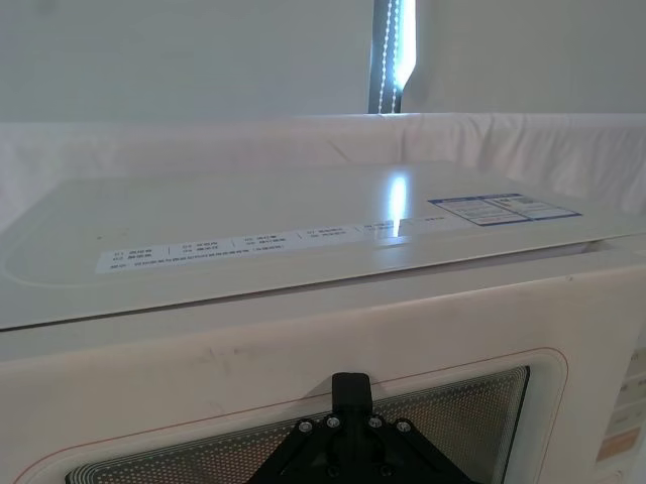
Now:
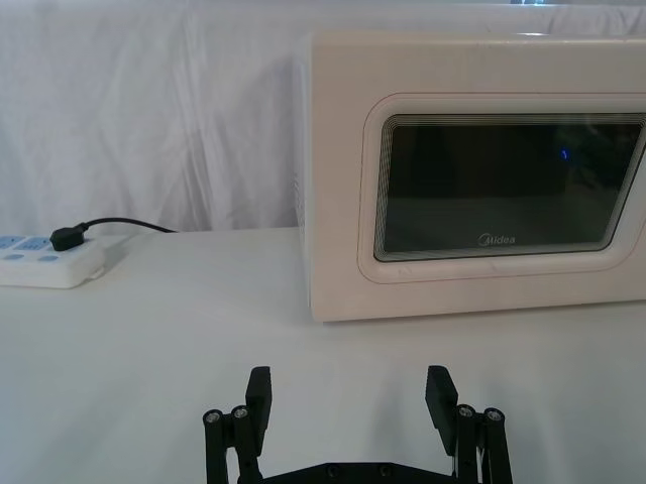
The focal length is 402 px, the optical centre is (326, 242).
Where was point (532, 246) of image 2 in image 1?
out of view
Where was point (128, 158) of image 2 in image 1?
out of view
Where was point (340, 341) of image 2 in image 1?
out of view
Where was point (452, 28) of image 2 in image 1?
[290, 147]
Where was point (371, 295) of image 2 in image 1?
out of view
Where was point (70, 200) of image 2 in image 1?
out of view
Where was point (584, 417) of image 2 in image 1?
out of view
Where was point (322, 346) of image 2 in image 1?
out of view
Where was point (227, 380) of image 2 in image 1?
out of view
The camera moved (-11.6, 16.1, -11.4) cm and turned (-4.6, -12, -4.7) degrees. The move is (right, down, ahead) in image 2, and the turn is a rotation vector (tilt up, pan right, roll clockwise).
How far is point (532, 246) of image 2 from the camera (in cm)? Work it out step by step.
Match in image 1: out of view, so can't triangulate
Depth by eye ≈ 36.4 cm
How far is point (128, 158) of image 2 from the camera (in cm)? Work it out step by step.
Match in image 1: out of view, so can't triangulate
Depth by eye ≈ 58.9 cm
